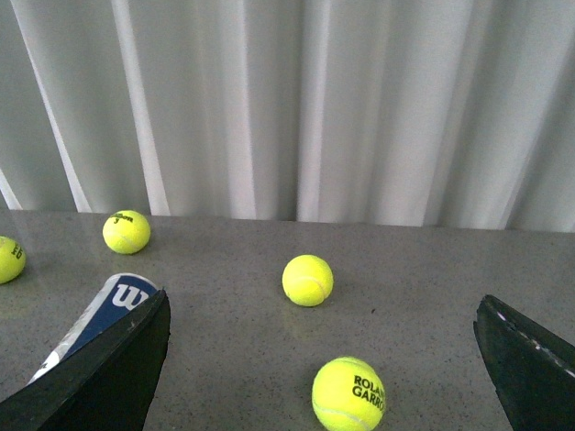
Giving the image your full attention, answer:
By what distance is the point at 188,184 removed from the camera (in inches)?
27.04

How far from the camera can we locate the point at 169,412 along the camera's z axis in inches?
14.08

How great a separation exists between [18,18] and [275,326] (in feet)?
1.811

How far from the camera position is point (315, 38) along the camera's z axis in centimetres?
53.3

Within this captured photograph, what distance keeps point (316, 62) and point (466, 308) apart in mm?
413

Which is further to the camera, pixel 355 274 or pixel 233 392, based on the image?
pixel 355 274

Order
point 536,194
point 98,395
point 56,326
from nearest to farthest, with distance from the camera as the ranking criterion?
point 98,395, point 56,326, point 536,194

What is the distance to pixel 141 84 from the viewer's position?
0.557m

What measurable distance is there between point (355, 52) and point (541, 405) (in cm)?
55.0

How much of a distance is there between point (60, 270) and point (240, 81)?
15.80 inches

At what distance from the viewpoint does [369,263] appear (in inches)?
23.11

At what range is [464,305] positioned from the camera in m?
0.506

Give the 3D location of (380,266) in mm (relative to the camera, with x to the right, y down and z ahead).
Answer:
(147, 81, 580)

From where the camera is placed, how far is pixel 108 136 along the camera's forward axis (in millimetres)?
652

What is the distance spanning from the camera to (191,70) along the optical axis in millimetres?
592

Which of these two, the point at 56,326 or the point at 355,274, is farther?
the point at 355,274

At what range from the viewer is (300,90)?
59.8 centimetres

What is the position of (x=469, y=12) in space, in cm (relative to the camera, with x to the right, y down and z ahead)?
(25.2, -28.2, 50.6)

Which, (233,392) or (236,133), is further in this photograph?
(236,133)

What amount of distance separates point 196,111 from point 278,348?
41.9 cm

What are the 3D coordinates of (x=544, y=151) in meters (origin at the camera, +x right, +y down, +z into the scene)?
(0.452, -0.112, 0.638)

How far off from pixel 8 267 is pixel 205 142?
0.355m

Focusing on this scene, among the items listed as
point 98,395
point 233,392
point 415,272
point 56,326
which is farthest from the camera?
point 415,272
